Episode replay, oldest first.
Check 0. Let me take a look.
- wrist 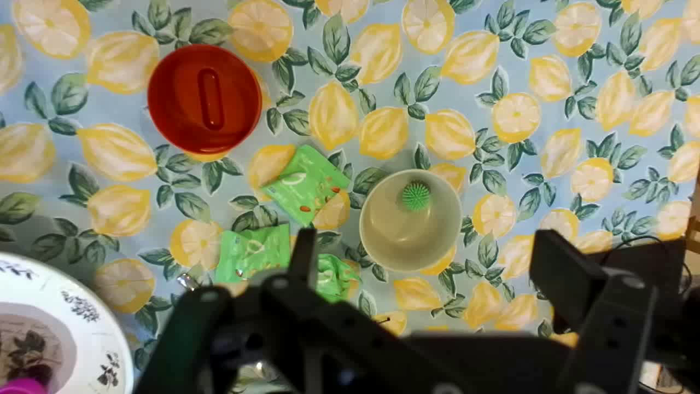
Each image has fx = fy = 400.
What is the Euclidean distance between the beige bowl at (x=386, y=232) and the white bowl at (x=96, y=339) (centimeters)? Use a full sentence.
The segment joining the beige bowl at (x=386, y=232) and the white bowl at (x=96, y=339) has a length of 42.0 centimetres.
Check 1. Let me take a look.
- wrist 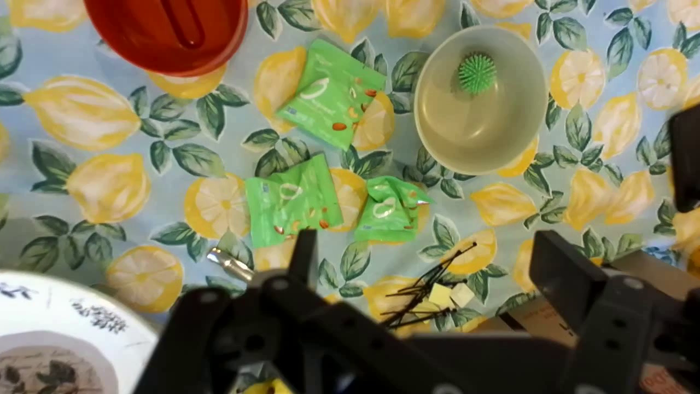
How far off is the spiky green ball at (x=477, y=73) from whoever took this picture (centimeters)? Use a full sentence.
From the viewpoint of this photo, the spiky green ball at (x=477, y=73) is 42.0 centimetres away.
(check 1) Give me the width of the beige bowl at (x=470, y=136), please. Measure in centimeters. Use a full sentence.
The real-world width of the beige bowl at (x=470, y=136) is close to 13.6 centimetres.
